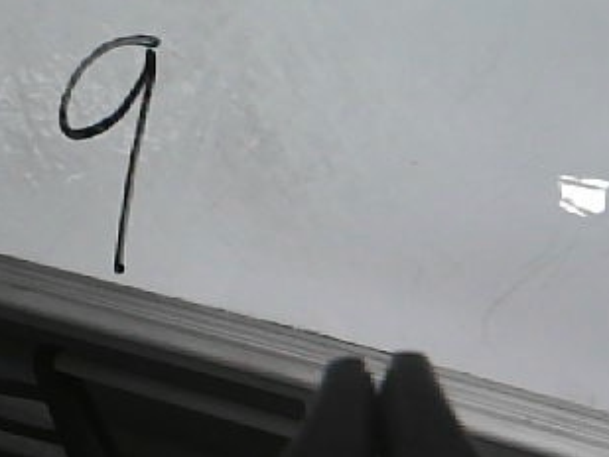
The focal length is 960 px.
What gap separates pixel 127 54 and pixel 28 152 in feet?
0.196

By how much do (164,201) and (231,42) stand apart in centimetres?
6.7

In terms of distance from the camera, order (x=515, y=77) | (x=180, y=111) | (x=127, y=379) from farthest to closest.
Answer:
(x=127, y=379) → (x=180, y=111) → (x=515, y=77)

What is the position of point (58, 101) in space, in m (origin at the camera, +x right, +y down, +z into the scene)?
(-0.097, -0.051, 0.390)

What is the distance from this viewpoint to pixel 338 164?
34.6cm

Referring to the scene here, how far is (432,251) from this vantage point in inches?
13.19

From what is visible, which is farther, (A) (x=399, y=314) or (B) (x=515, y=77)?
(A) (x=399, y=314)

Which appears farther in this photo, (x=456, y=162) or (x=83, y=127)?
(x=83, y=127)

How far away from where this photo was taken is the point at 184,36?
365 mm

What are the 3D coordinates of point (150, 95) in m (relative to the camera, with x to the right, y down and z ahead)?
(-0.059, -0.051, 0.373)

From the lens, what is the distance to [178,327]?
0.375m

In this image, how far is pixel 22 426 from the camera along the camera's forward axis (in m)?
0.574

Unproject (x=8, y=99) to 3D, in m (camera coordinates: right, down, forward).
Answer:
(-0.119, -0.052, 0.399)

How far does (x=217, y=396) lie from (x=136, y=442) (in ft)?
0.321

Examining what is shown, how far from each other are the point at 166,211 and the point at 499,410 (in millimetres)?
145

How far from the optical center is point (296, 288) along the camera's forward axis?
35.7 centimetres

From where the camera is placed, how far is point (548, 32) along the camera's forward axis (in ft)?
1.019

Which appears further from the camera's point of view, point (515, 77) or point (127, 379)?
point (127, 379)

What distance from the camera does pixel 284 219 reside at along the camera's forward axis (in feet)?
1.169

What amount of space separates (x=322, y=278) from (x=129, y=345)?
3.37 inches

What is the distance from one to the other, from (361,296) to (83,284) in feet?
0.380

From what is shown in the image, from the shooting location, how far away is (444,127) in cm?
32.8

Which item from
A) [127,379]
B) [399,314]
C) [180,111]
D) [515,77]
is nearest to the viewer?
[515,77]
